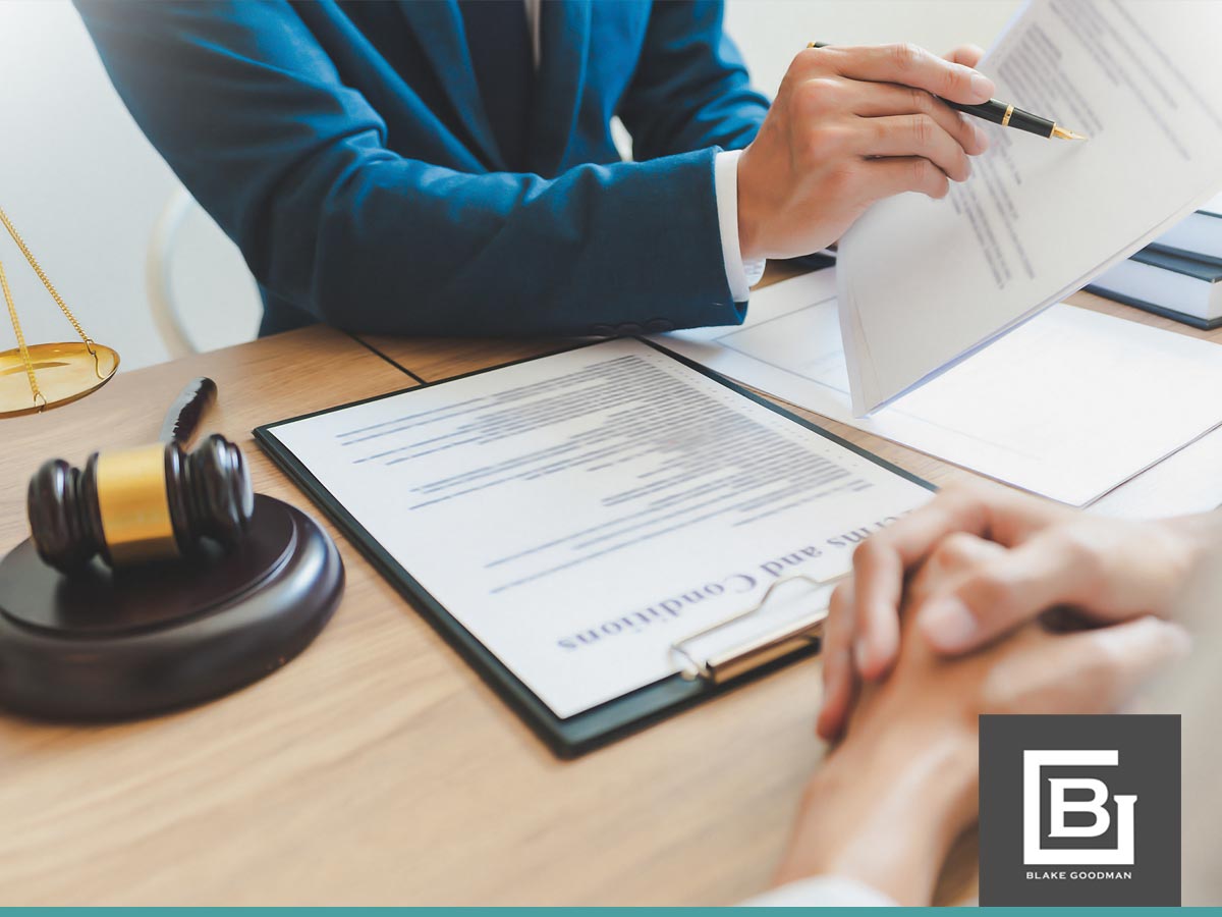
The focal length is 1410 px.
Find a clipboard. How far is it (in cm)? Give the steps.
Location: (683, 652)
Endpoints: (258, 441), (815, 652)
Apparent size = √((815 - 258)² + (652 - 441)²) = 596 px
Real size ≈ 23.0 cm
Depth = focal length · real size / apparent size = 1410 · 23.0 / 596 = 54.4 cm
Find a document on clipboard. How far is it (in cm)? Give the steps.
Location: (598, 526)
Endpoints: (261, 442), (915, 506)
Apparent size = √((915 - 261)² + (506 - 442)²) = 657 px
Real size ≈ 30.1 cm
Depth = focal length · real size / apparent size = 1410 · 30.1 / 657 = 64.6 cm
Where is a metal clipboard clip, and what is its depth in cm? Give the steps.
Location: (762, 641)
Endpoints: (680, 673), (850, 575)
Apparent size = √((850 - 680)² + (673 - 575)²) = 196 px
Real size ≈ 7.7 cm
Depth = focal length · real size / apparent size = 1410 · 7.7 / 196 = 55.4 cm
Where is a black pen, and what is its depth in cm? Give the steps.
Location: (1004, 115)
Endpoints: (809, 47), (1082, 140)
Apparent size = √((1082 - 809)² + (140 - 47)²) = 288 px
Real size ≈ 15.2 cm
Depth = focal length · real size / apparent size = 1410 · 15.2 / 288 = 74.4 cm
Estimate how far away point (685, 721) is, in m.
0.528
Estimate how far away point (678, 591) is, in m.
0.587
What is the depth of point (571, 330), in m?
0.859
